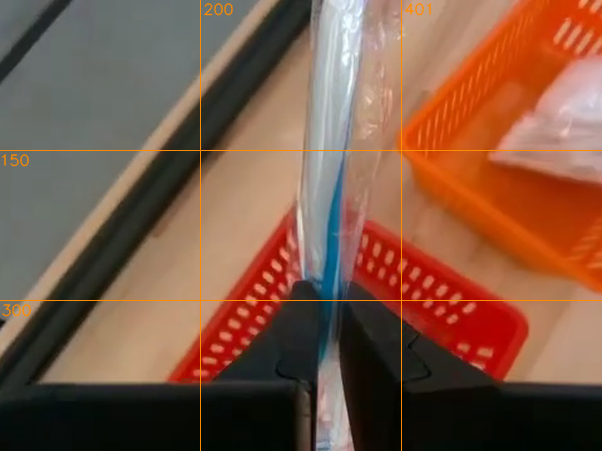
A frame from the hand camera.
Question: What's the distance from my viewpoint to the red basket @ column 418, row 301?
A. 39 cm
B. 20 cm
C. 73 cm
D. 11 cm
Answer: B.

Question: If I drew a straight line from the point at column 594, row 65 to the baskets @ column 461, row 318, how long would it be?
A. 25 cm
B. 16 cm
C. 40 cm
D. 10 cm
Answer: B.

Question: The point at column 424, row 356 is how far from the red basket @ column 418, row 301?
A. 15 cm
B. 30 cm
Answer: A.

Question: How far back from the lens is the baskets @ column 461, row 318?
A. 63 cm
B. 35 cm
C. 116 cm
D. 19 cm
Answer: D.

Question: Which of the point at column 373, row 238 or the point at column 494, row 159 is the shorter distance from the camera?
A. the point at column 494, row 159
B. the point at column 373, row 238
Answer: B.

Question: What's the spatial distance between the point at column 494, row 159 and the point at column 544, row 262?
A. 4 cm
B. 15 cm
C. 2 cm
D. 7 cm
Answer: D.

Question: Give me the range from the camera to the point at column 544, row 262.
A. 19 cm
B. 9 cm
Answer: A.

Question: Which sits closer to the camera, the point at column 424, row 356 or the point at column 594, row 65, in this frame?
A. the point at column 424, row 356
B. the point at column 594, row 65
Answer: A.

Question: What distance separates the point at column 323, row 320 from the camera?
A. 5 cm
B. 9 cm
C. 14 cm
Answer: B.

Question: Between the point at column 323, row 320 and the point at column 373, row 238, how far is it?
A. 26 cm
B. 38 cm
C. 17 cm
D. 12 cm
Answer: D.

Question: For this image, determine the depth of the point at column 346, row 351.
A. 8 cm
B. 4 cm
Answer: A.

